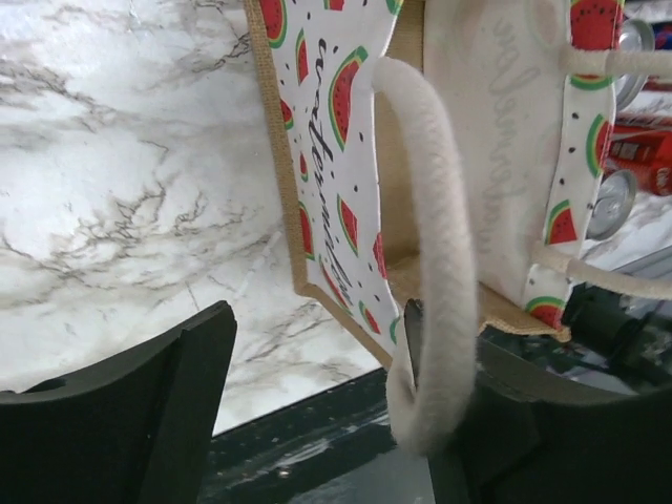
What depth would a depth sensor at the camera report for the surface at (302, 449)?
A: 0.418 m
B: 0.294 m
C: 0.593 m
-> A
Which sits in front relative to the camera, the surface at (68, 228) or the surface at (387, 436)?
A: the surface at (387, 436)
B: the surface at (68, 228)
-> B
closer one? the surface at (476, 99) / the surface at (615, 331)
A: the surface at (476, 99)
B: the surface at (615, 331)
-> A
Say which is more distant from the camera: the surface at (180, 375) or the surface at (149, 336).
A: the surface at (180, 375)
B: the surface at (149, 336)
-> B
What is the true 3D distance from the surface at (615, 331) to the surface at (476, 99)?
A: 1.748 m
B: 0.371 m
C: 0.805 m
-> B
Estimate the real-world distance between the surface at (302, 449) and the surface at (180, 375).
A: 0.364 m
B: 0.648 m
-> A
